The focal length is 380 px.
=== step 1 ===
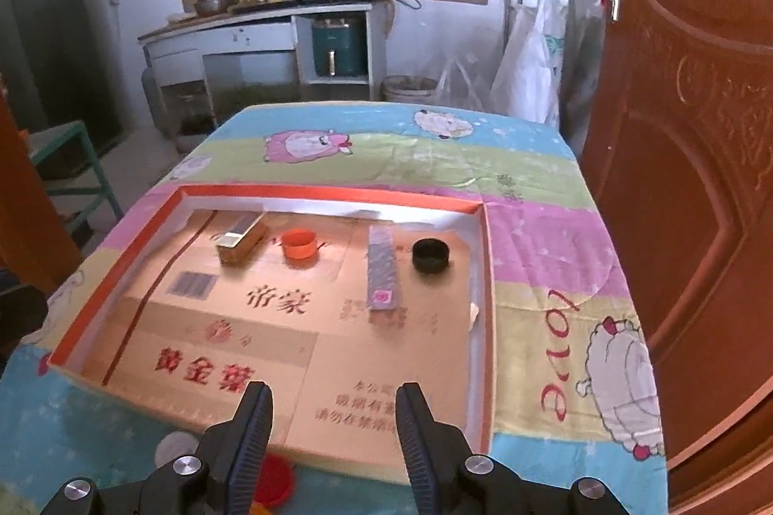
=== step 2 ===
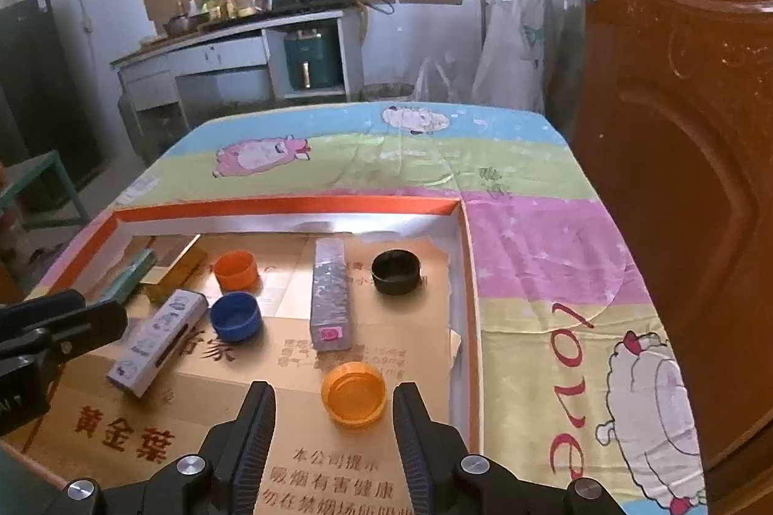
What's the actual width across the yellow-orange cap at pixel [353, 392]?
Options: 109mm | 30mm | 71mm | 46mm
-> 30mm
